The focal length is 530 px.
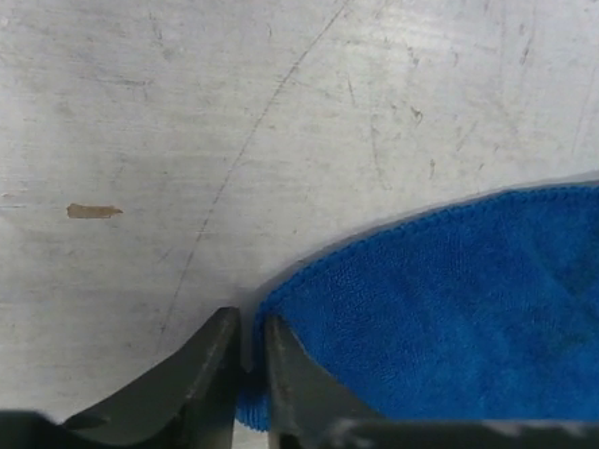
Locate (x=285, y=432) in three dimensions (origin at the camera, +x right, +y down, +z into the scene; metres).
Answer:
(-0.002, 0.028, 0.069)

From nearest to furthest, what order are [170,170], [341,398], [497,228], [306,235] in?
[341,398] < [170,170] < [306,235] < [497,228]

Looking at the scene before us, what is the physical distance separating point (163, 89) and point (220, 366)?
6.4 cm

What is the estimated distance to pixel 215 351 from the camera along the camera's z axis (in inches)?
4.28

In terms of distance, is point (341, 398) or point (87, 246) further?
point (87, 246)

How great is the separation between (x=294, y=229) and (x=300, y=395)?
0.229ft

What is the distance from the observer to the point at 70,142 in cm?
11.8

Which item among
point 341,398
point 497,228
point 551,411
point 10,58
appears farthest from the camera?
point 551,411

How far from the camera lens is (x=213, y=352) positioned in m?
0.107

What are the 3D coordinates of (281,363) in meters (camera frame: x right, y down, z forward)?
(-0.004, 0.027, 0.100)

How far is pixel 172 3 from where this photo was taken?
0.386 feet

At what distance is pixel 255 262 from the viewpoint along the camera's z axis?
147 millimetres

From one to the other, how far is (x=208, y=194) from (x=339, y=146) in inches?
1.49

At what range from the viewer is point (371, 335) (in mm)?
165

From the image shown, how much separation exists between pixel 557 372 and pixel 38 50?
0.199 metres

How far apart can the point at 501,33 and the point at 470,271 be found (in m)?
0.071

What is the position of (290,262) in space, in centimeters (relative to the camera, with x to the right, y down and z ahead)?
(-0.3, 1.1, 15.2)

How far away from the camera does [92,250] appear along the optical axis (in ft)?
0.419

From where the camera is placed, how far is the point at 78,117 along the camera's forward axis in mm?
117

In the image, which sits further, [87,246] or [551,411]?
[551,411]

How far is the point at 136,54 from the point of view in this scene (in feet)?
0.387

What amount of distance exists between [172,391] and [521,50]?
13.7 centimetres

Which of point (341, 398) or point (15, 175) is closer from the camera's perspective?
point (341, 398)
